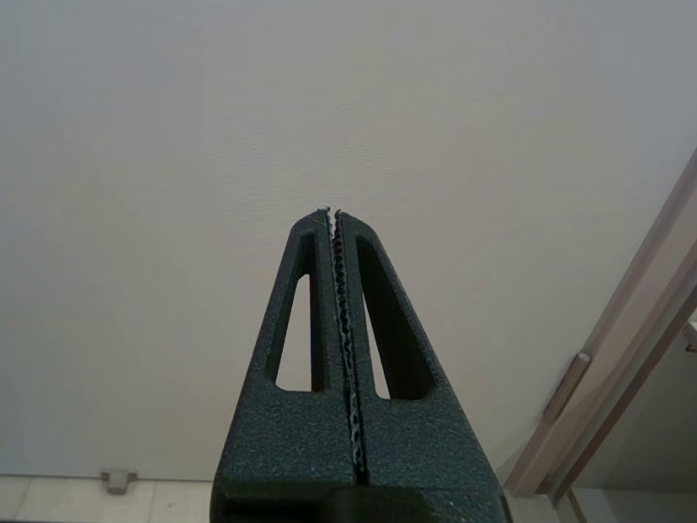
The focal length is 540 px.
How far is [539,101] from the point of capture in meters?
0.50

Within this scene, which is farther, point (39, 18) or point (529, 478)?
point (529, 478)

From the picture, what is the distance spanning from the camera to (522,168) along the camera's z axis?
53.6cm

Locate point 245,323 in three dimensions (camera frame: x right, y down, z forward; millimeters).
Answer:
(-120, 72, 622)

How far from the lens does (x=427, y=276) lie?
0.61 m

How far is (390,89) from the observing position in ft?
1.55

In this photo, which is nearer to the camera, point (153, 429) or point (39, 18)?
point (39, 18)

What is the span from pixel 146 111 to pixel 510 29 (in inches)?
12.22

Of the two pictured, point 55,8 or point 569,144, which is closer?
point 55,8

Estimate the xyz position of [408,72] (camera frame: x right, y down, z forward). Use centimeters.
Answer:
(4.9, -15.9, 46.5)

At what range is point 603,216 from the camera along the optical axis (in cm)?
58.4

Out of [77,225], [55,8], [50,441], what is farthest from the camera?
[50,441]

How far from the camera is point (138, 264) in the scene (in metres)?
0.55

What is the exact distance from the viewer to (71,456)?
72.9 cm

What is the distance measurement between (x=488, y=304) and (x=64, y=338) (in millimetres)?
493

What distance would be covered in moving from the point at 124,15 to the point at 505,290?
0.48 metres

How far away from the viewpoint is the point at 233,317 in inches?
24.20

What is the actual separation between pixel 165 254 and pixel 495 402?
48.4 centimetres

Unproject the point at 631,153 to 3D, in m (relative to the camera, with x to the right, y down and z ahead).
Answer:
(0.262, -0.101, 0.539)

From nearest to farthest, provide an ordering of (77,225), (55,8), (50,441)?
1. (55,8)
2. (77,225)
3. (50,441)

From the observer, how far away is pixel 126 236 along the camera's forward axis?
0.53 meters

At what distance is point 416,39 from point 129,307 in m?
0.40

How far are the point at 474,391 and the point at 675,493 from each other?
1.205ft
